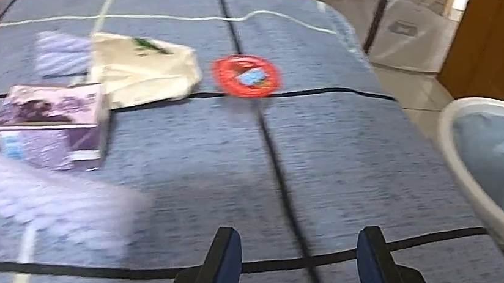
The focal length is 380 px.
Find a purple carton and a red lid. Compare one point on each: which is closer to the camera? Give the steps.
Purple carton: at (43, 126), depth ≈ 18.6 cm
Red lid: at (243, 76), depth ≈ 26.0 cm
Compare the depths: 18.6 < 26.0
Closer to the camera: purple carton
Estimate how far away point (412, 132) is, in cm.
32.4
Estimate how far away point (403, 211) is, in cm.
23.9
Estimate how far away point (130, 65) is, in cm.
26.7
